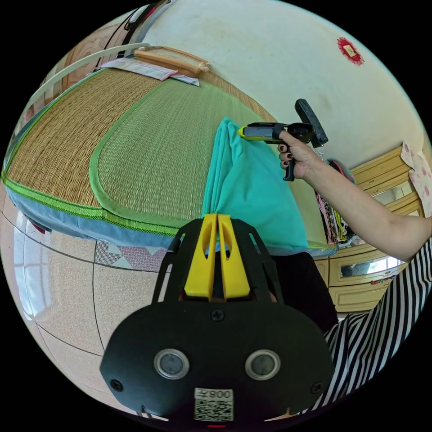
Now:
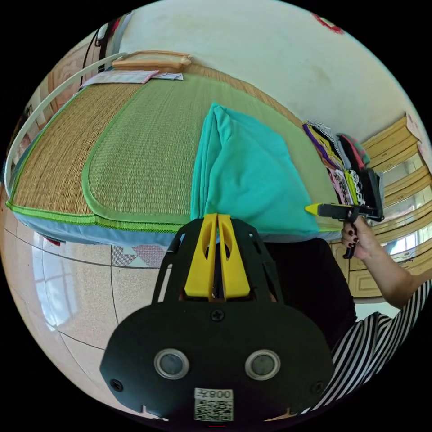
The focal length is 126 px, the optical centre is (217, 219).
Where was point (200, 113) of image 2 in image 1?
[213, 124]
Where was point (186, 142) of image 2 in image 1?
[200, 151]
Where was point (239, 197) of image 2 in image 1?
[246, 211]
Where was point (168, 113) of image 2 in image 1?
[184, 117]
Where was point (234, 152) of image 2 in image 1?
[244, 169]
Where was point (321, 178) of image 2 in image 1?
[310, 200]
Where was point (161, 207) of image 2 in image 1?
[174, 211]
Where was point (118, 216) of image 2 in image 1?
[128, 214]
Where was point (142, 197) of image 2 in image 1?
[155, 198]
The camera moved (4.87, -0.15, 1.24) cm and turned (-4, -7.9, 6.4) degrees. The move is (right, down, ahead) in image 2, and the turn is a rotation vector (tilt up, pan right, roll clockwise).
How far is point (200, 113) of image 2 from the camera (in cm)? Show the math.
In image 1: (213, 124)
Lens distortion: too large to triangulate
Depth ~ 30.9 cm
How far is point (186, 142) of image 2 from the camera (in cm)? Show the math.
In image 1: (200, 151)
Lens distortion: too large to triangulate
Depth ~ 26.0 cm
